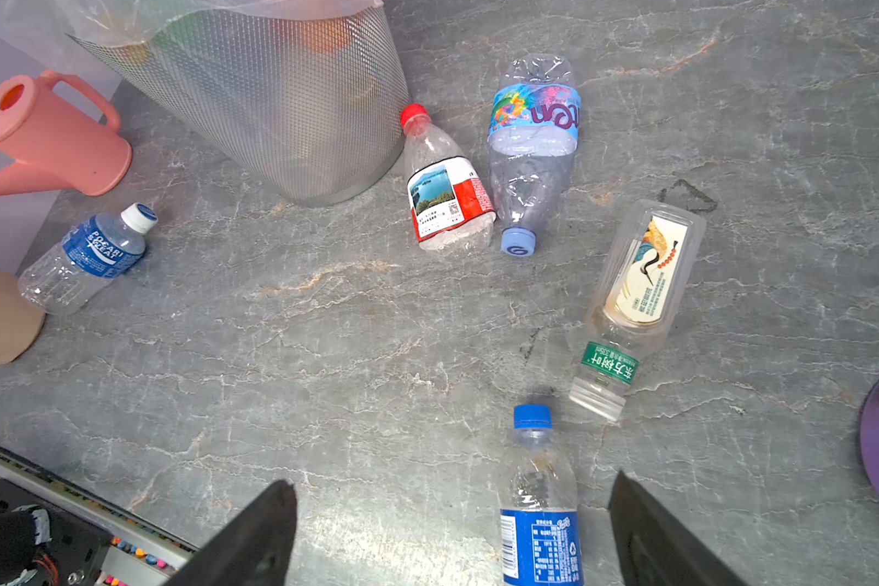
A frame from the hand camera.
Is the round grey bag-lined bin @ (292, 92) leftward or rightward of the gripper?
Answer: Left
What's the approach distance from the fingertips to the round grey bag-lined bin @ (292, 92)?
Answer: 0.27 metres
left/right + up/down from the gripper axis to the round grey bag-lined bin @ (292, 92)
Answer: Left by 0.13 metres / up by 0.09 metres
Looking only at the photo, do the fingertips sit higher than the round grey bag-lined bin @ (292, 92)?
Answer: No
